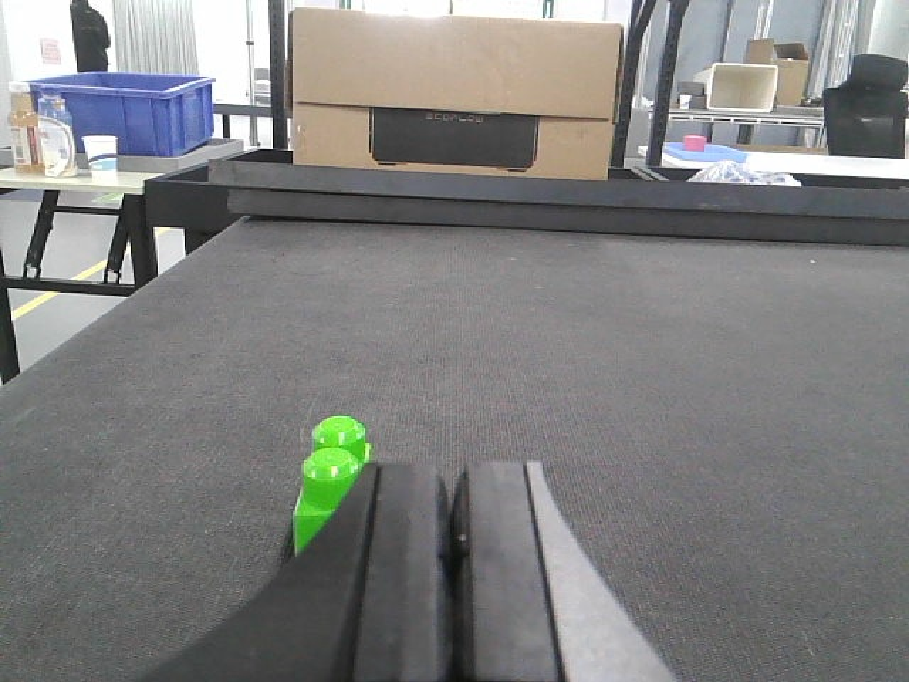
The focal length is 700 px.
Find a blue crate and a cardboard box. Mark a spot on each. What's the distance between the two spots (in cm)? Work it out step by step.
Blue crate: pixel (121, 111), depth: about 147.0 cm
Cardboard box: pixel (455, 85), depth: about 96.3 cm
Gap in the image plane: about 69.1 cm
Depth gap = 147.0 - 96.3 = 50.7 cm
Distance = sqrt(gap in the image plane^2 + depth gap^2) = sqrt(69.1^2 + 50.7^2) = 85.7 cm
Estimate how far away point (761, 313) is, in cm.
71.6
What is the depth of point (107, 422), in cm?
45.6
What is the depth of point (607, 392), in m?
0.53
